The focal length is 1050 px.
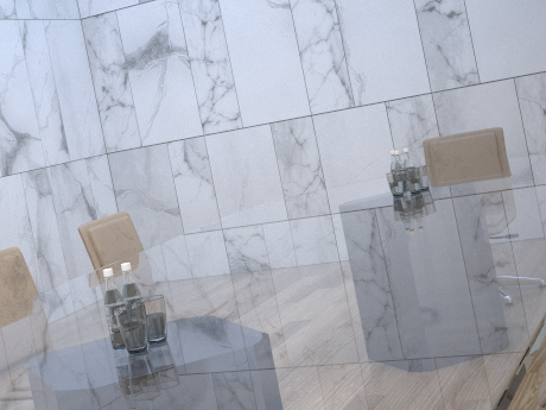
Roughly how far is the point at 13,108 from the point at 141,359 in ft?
19.7

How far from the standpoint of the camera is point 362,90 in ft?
28.1

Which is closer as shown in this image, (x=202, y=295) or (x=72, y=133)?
(x=202, y=295)

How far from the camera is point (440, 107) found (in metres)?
8.36

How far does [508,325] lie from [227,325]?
2.68ft

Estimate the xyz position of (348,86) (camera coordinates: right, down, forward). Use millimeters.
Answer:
(605, -963, 8597)

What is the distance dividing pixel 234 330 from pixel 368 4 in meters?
6.04

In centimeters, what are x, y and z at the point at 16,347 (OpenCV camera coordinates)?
(-76, 42, 307)

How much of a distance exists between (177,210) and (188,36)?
155 centimetres

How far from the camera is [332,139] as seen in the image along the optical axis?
28.6 ft

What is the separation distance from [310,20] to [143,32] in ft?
5.11

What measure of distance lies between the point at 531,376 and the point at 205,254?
62.2 inches

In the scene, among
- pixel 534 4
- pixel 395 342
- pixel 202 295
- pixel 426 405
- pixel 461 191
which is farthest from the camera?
pixel 534 4

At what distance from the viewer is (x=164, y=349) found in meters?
2.68

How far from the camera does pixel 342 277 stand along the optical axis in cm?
328

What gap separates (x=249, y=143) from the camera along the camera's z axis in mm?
8982

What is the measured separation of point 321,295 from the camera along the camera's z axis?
305cm

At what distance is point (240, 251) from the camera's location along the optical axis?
4310 mm

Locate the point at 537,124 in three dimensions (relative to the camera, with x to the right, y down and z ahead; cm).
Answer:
(196, -61, 813)

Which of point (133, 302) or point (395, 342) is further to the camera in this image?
point (133, 302)

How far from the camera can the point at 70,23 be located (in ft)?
30.3

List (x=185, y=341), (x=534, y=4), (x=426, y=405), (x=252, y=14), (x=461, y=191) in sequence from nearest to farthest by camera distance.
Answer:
(x=426, y=405) → (x=185, y=341) → (x=461, y=191) → (x=534, y=4) → (x=252, y=14)

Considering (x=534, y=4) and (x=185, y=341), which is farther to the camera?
(x=534, y=4)
